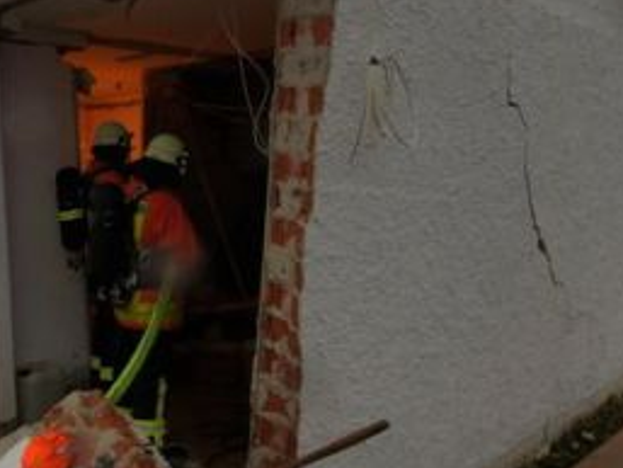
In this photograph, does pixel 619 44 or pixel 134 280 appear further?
pixel 619 44

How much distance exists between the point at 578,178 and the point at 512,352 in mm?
1420

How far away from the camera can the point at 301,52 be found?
2729 millimetres

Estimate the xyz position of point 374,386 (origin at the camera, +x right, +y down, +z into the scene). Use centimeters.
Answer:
(23, 64, 319)

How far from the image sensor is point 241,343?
19.1ft

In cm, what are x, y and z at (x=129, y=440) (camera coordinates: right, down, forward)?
(-60, 67, 227)

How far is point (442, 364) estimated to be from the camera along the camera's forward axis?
12.1 feet

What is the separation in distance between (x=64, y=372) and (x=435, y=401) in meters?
2.23

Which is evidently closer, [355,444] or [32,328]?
[355,444]

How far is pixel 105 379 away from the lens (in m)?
3.81

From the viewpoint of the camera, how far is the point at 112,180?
3.71m

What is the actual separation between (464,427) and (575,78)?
2.49 metres

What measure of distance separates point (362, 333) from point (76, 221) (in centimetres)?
197

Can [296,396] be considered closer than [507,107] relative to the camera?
Yes

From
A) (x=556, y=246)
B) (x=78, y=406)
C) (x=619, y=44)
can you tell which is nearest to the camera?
(x=78, y=406)

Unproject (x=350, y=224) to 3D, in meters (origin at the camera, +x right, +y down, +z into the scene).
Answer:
(0.13, -0.05, 2.93)

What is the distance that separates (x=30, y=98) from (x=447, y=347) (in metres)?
2.76

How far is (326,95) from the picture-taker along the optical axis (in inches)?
107

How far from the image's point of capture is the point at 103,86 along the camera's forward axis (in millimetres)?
6443

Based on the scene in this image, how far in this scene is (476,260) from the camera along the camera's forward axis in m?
3.94

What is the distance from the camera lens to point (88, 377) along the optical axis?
4614mm

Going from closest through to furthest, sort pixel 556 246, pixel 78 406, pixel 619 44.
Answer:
pixel 78 406 < pixel 556 246 < pixel 619 44

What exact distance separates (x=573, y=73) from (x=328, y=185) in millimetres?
2870
